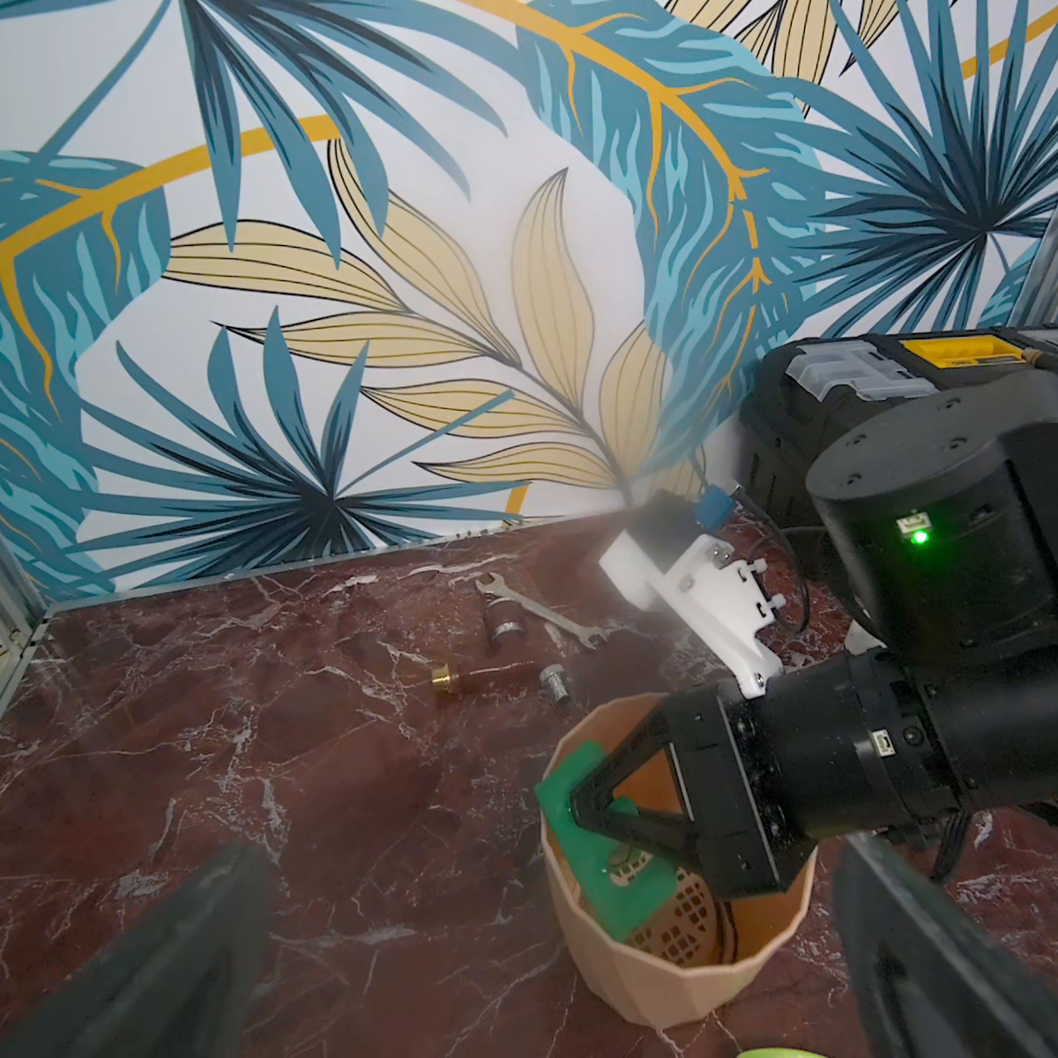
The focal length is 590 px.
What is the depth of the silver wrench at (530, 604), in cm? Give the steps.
Physical size ≈ 14.3 cm
Endpoints: (479, 578), (602, 641)
Size in pixels = sqrt((602 - 479)^2 + (641 - 578)^2) = 138 px
Depth = focal length * physical size / size in pixels = 590 * 14.3 / 138 = 61.1 cm
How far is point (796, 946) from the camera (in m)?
0.364
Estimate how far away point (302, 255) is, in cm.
51.9
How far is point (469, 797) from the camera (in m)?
0.439
